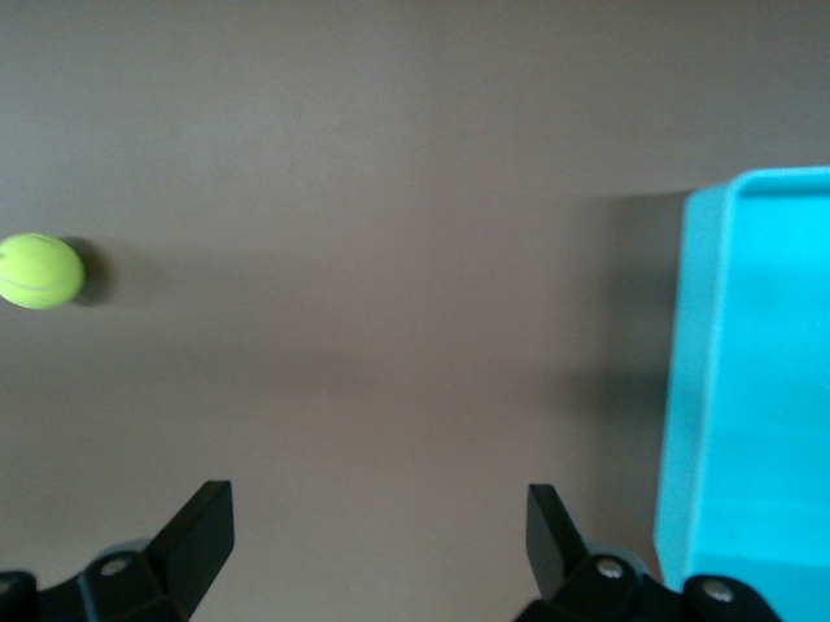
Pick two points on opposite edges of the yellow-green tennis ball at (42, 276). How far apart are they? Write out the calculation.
True size ≈ 6.4 cm
Opposite edges: (42, 235), (42, 309)
Size in the image = 309 − 235 = 74 px
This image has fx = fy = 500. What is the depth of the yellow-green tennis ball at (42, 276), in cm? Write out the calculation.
Distance from the camera = focal length × true size ÷ size in the image = 500 × 6.4 ÷ 74 = 43.2 cm
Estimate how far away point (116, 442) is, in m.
0.52
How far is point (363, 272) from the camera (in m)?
0.44
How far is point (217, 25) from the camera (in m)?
0.41
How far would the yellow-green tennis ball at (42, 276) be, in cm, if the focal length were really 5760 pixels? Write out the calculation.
Distance from the camera = focal length × true size ÷ size in the image = 5760 × 6.4 ÷ 74 = 498.2 cm
